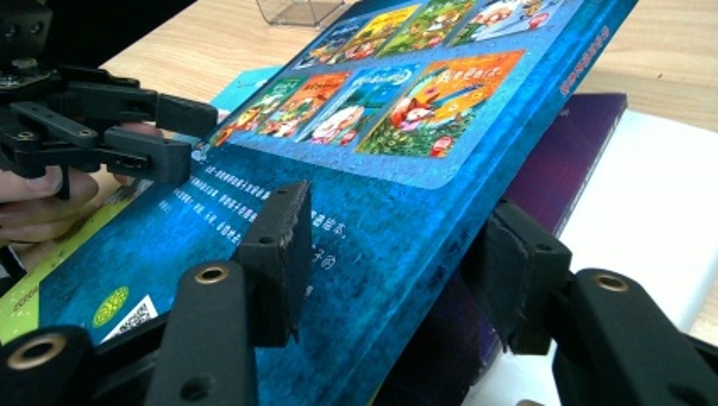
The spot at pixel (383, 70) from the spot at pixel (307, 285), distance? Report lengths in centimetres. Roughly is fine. About 12 centimeters
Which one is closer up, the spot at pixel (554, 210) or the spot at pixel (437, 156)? The spot at pixel (437, 156)
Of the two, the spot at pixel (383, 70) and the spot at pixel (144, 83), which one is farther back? The spot at pixel (144, 83)
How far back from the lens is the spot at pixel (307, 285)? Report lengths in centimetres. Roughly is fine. About 9 centimeters
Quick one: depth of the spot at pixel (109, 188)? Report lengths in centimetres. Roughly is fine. About 29 centimeters
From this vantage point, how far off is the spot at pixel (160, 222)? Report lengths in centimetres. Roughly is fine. About 19 centimeters
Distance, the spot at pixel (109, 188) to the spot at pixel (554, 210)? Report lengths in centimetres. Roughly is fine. About 31 centimeters
